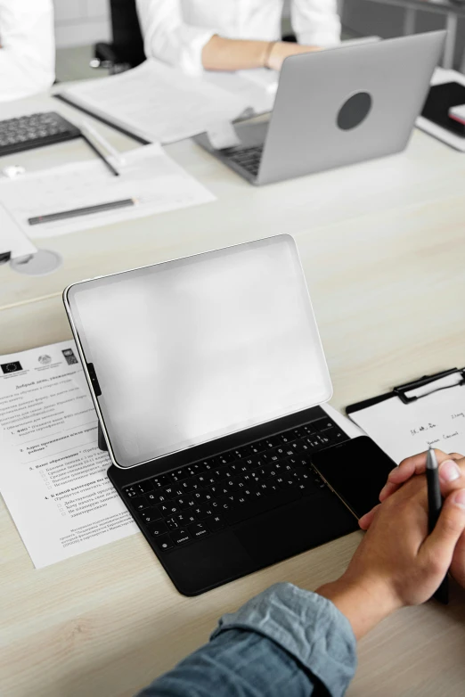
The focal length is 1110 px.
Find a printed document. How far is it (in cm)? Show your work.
Location: (157, 102)
Endpoints: (61, 94), (246, 108)
Apparent size = √((246 - 61)² + (108 - 94)²) = 186 px
Physical size ≈ 28.1 cm
Depth = focal length · physical size / apparent size = 1110 · 28.1 / 186 = 167.7 cm
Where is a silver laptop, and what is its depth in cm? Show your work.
Location: (338, 110)
Endpoints: (229, 165), (441, 53)
Apparent size = √((441 - 229)² + (165 - 53)²) = 240 px
Physical size ≈ 30.9 cm
Depth = focal length · physical size / apparent size = 1110 · 30.9 / 240 = 142.9 cm
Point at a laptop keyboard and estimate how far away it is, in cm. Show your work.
Location: (230, 485)
Endpoints: (139, 522), (347, 438)
Apparent size = √((347 - 139)² + (522 - 438)²) = 224 px
Physical size ≈ 20.4 cm
Depth = focal length · physical size / apparent size = 1110 · 20.4 / 224 = 101.1 cm
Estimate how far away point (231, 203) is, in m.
1.42
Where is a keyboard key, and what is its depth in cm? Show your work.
Location: (260, 505)
Endpoints: (224, 519), (299, 491)
Apparent size = √((299 - 224)² + (519 - 491)²) = 80 px
Physical size ≈ 7.1 cm
Depth = focal length · physical size / apparent size = 1110 · 7.1 / 80 = 98.5 cm
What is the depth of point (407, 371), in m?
1.16
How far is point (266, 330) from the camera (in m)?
1.06
